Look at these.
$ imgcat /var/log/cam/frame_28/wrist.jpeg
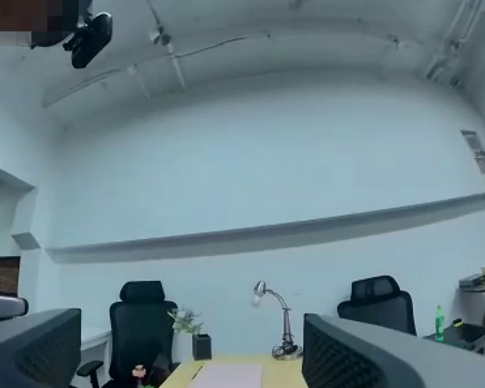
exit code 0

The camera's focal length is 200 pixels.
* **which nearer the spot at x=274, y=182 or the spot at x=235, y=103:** spot at x=274, y=182
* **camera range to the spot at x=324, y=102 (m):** 1.85
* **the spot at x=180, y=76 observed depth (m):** 1.78
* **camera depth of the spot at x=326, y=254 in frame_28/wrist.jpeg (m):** 1.45
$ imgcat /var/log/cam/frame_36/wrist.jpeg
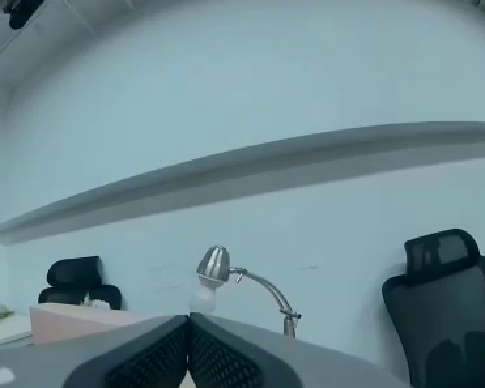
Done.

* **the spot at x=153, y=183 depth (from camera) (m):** 0.89
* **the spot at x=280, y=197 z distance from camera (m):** 0.86
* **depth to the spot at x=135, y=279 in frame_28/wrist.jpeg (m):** 1.33
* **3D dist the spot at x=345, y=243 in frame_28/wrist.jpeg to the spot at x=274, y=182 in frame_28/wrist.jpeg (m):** 0.71
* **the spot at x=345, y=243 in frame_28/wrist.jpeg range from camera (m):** 1.48
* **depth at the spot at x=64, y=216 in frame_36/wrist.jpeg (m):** 0.89
